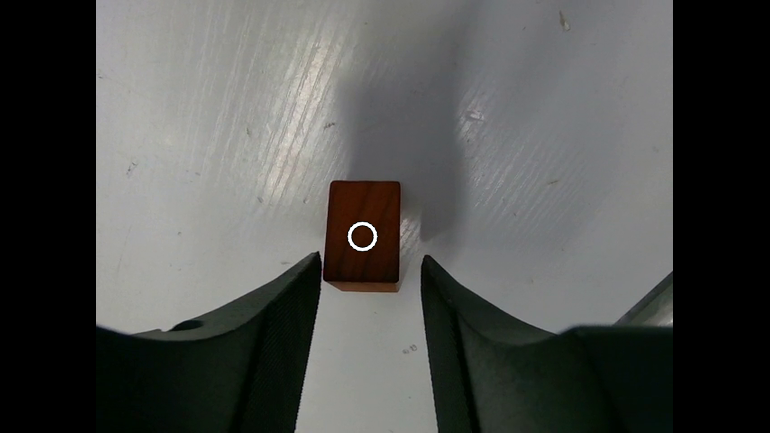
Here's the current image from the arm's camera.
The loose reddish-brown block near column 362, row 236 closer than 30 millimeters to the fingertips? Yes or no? Yes.
